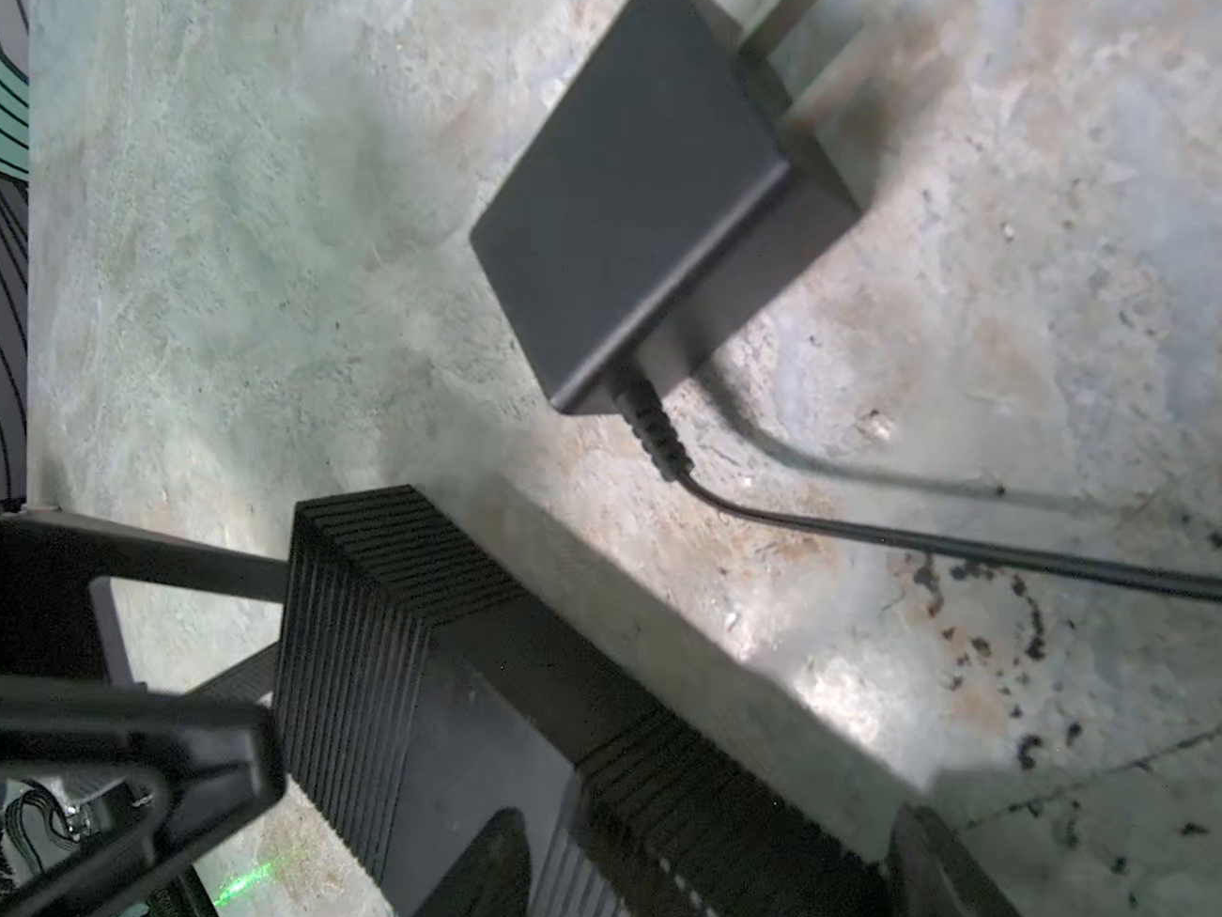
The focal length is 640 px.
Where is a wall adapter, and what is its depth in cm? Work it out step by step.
Pixel: (672, 198)
Endpoints: (567, 90), (813, 260)
Apparent size = √((813 − 567)² + (260 − 90)²) = 299 px
True size ≈ 4.1 cm
Distance from the camera = focal length × true size ÷ apparent size = 640 × 4.1 ÷ 299 = 8.8 cm
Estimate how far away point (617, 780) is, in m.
0.100
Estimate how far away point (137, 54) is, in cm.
23.4
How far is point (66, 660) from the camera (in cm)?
15.2
